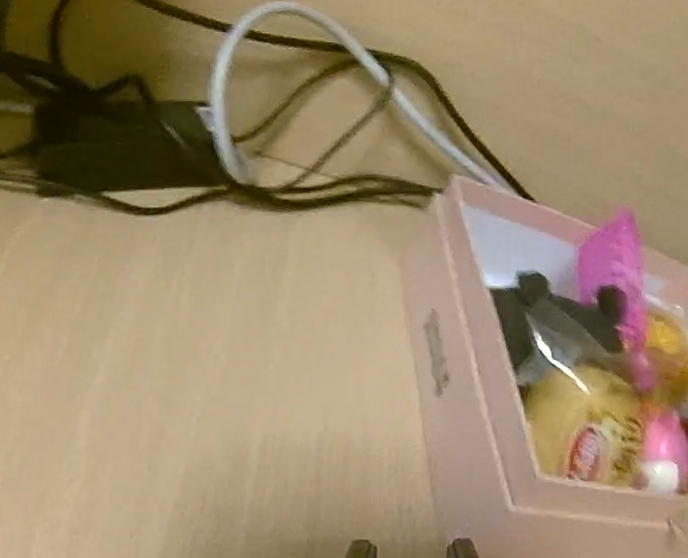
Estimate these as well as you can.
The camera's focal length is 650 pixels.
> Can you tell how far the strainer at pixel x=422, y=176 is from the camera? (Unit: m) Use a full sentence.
This photo doesn't show any strainer.
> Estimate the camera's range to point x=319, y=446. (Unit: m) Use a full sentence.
Relative to the camera, point x=319, y=446 sits at a depth of 0.266 m.
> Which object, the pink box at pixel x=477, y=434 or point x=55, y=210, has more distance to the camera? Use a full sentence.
Given the pink box at pixel x=477, y=434 and point x=55, y=210, the farther one from the lens is point x=55, y=210.
